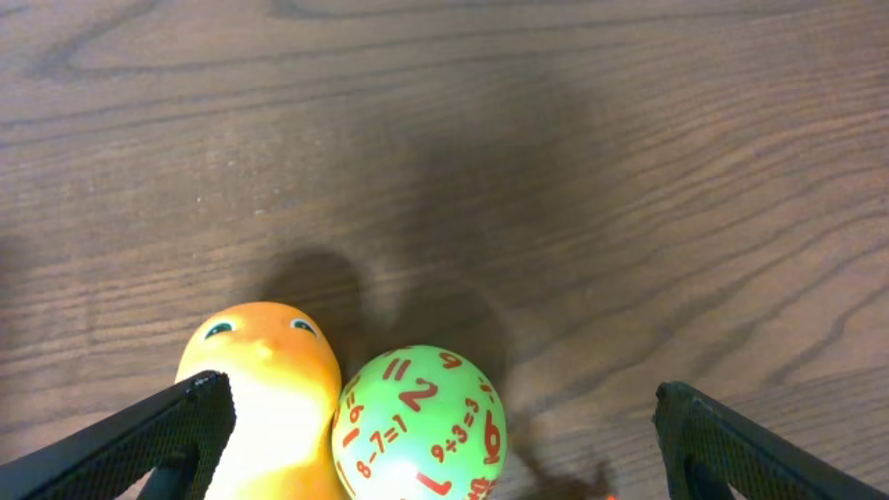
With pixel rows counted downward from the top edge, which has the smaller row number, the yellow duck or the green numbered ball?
the yellow duck

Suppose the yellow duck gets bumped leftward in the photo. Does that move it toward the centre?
no

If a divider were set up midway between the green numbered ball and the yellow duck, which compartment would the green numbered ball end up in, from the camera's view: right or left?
right

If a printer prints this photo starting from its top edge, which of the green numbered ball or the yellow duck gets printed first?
the yellow duck

